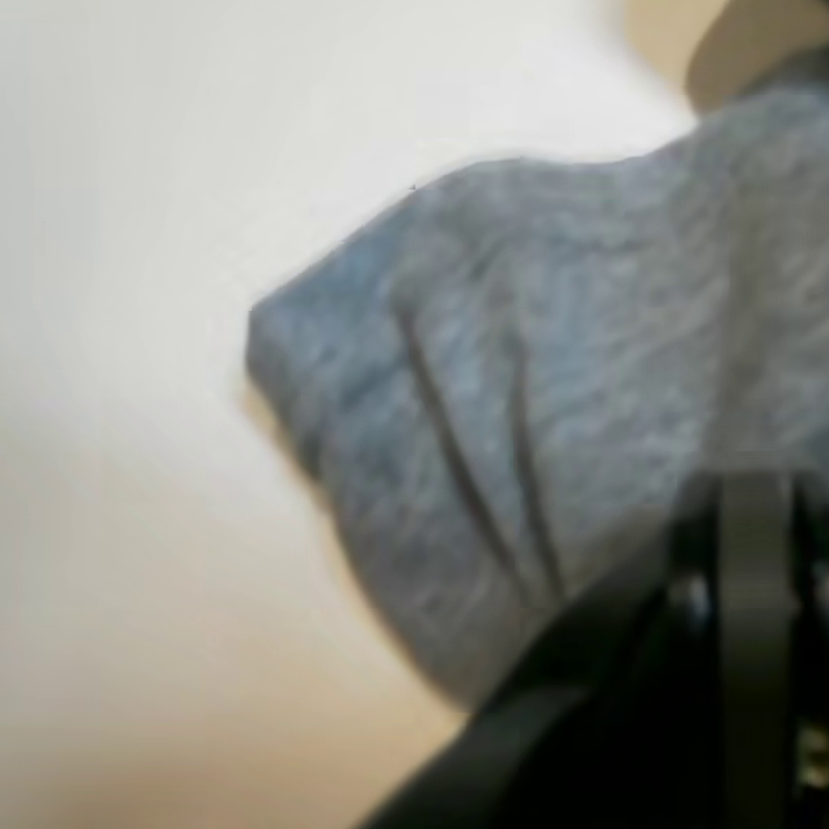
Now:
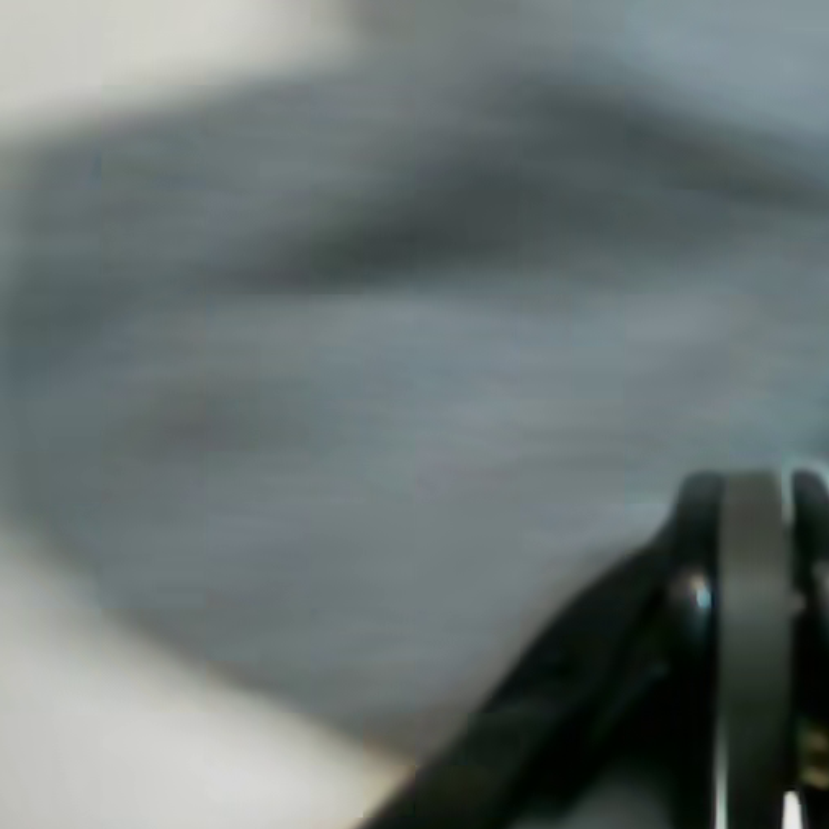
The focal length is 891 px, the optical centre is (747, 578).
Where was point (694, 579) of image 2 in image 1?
on the gripper
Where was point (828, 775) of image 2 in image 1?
on the gripper
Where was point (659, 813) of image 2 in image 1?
on the gripper
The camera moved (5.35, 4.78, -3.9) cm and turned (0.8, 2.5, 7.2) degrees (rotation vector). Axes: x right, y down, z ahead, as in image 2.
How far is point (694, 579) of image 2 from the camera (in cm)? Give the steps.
Match in image 1: it moves with the camera, so can't triangulate
Estimated depth ≈ 9.8 cm
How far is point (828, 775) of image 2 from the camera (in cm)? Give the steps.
Match in image 1: it moves with the camera, so can't triangulate
Estimated depth ≈ 10.0 cm
